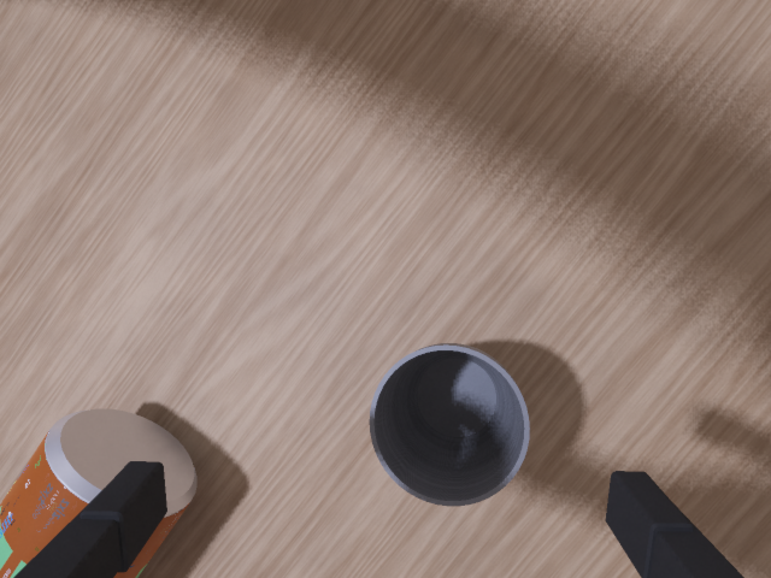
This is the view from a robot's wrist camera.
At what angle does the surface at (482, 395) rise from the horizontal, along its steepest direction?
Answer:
0°.
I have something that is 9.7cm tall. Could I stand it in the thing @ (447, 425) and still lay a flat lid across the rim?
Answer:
Nope.
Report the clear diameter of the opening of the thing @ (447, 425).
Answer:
5.6cm.
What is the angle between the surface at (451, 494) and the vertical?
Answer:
1°.
